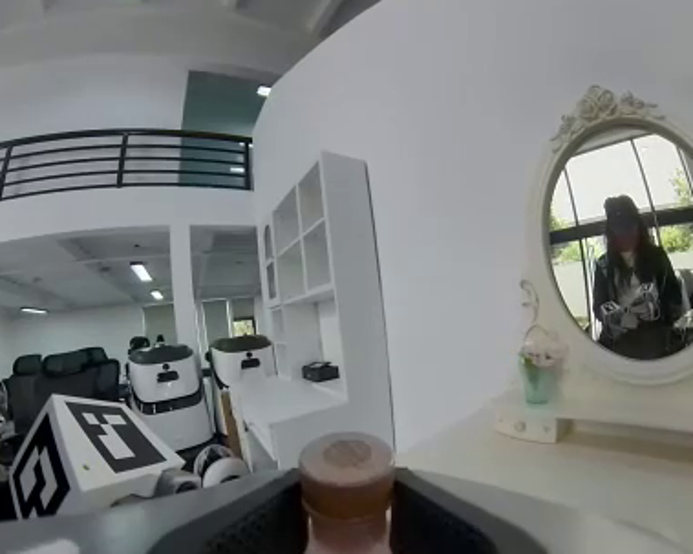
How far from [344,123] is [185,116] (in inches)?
129.84

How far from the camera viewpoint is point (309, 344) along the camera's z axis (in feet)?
5.692

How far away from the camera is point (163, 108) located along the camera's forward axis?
323.5 centimetres

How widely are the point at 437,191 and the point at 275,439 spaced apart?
1.123 metres

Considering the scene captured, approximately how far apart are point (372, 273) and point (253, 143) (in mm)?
3089

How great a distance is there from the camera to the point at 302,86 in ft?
6.867

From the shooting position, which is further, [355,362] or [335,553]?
[355,362]

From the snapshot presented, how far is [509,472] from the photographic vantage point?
0.420 metres

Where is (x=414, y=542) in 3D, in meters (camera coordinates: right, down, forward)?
(0.024, 0.090, 0.066)

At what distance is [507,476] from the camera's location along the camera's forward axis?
411 mm

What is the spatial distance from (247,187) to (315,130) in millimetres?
1817

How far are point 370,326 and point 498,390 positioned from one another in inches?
24.34

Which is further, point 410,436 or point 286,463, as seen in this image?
point 410,436

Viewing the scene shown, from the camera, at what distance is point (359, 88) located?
1427 millimetres

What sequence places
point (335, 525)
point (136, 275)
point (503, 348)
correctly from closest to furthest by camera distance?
point (335, 525), point (503, 348), point (136, 275)

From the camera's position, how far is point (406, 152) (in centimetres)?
113.1

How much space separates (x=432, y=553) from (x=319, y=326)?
1748mm

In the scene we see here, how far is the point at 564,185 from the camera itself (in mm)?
614

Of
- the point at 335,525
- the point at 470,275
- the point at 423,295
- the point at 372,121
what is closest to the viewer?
the point at 335,525

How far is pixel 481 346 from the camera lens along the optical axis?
2.670 feet

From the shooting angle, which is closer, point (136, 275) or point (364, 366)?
point (364, 366)

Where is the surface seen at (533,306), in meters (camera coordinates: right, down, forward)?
(0.499, 0.062, 0.654)

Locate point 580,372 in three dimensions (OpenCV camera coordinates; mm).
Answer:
(588, 212, 535)
